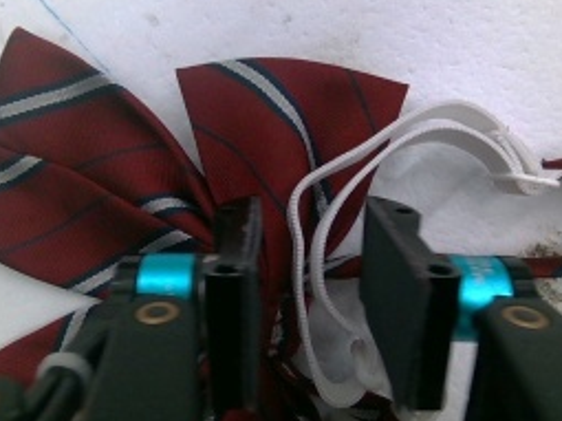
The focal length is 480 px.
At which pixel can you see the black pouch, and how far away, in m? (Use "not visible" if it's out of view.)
not visible

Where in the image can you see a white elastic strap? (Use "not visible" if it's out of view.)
(x=415, y=135)

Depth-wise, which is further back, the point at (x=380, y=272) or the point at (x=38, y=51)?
The point at (x=38, y=51) is deeper.

